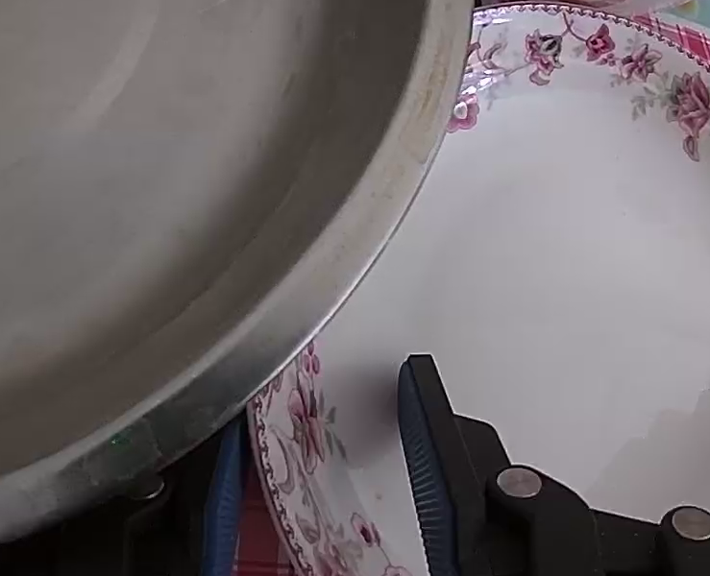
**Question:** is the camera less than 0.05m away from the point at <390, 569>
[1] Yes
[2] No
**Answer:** 2

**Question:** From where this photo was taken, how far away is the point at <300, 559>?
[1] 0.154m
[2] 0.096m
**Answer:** 2

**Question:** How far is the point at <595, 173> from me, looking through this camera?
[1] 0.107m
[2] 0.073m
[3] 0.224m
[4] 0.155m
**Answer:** 4

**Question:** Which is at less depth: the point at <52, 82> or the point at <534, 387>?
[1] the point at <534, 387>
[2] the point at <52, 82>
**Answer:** 2

